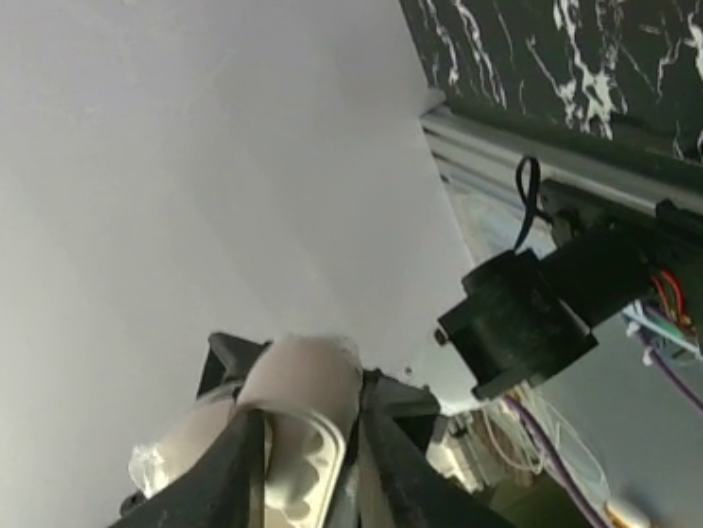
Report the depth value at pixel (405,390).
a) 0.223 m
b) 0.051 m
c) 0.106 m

a

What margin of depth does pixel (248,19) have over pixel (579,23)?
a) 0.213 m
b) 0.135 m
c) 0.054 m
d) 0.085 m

a

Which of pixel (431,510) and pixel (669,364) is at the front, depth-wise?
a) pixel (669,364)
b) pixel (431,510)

b

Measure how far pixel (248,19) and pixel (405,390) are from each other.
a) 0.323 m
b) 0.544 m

b

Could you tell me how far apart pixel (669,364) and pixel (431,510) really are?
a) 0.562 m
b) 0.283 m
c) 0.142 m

a

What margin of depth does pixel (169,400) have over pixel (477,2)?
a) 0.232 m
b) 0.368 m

a

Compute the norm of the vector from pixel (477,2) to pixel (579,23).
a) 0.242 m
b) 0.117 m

b

